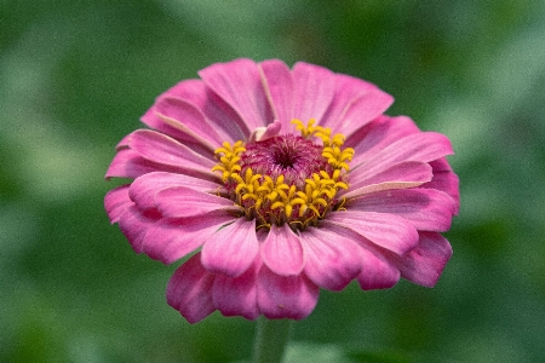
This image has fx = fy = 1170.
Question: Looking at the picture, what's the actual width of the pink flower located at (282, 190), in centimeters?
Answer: 6 centimeters

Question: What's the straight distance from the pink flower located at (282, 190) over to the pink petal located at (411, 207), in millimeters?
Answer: 24 millimeters

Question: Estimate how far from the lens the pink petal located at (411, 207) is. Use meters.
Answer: 0.21 meters

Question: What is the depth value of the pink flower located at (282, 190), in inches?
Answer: 8 inches

